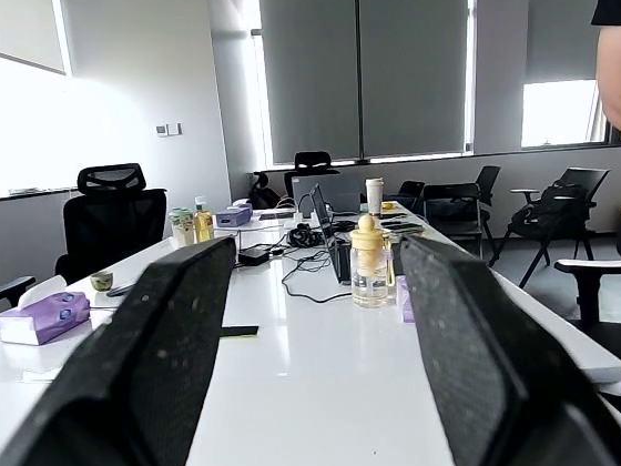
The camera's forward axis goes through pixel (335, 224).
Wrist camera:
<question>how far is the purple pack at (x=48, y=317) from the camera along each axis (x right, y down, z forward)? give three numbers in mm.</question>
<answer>(-523, 176, 638)</answer>
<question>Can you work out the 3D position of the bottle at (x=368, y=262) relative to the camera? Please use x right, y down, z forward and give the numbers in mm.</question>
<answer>(89, 75, 673)</answer>
